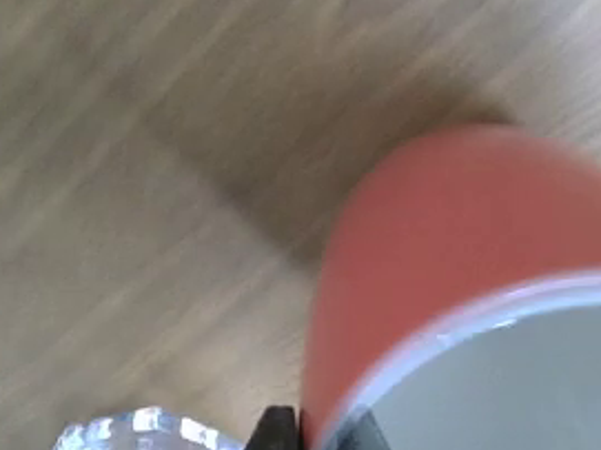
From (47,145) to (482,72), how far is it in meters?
0.101

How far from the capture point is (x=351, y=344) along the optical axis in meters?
0.128

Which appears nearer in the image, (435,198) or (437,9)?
(435,198)

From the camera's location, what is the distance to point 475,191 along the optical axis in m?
0.153

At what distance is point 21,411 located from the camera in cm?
23.3

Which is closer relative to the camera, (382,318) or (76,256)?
(382,318)

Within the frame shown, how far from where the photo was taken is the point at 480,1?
195mm

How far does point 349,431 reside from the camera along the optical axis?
0.119 meters

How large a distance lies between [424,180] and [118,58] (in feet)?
0.240

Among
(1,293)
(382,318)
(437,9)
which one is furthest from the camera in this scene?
(1,293)

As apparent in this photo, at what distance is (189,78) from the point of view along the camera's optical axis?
197 mm

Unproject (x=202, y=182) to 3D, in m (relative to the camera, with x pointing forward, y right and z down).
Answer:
(0.208, -0.023, -0.010)

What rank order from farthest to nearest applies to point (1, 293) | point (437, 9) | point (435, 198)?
point (1, 293) > point (437, 9) > point (435, 198)

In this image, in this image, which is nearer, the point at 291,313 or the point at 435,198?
the point at 435,198

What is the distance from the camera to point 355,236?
17.4 cm

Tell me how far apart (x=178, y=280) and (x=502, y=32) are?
9.7cm

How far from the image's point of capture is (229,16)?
19.2 centimetres

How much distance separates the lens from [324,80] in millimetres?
200

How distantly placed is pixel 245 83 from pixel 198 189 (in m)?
0.028

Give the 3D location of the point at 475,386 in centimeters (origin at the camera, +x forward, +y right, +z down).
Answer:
(18.4, 3.8, 3.5)

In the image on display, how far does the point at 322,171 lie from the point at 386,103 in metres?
0.022

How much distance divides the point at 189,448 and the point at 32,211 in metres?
0.076

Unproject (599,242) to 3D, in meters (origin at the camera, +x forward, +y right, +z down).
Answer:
(0.125, 0.044, 0.002)
